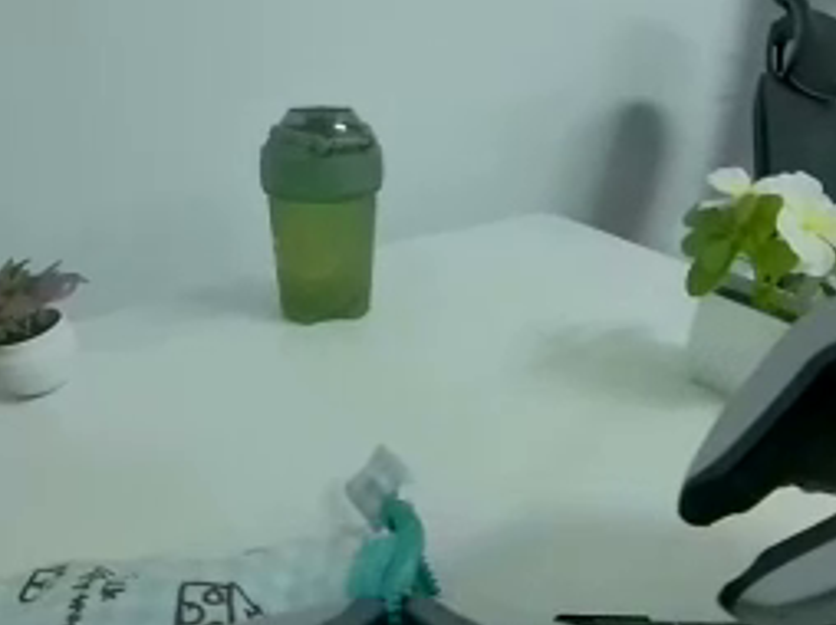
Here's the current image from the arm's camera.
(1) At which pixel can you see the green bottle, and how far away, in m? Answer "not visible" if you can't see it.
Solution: column 317, row 215, 0.33 m
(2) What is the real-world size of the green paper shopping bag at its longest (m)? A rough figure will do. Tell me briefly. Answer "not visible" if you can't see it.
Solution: not visible
